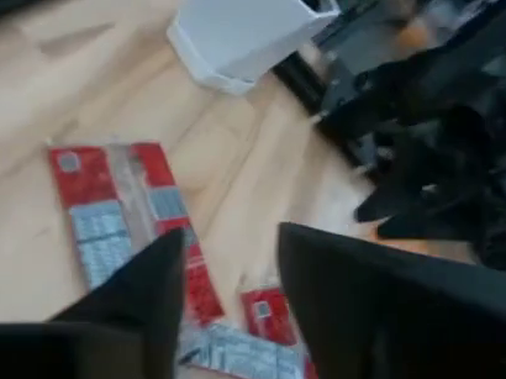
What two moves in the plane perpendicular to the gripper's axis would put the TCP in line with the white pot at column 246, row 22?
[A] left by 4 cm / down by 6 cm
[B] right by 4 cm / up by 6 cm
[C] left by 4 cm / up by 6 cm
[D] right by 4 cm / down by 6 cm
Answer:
[B] right by 4 cm / up by 6 cm
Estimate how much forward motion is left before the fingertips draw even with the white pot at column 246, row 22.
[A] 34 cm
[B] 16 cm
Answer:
[A] 34 cm
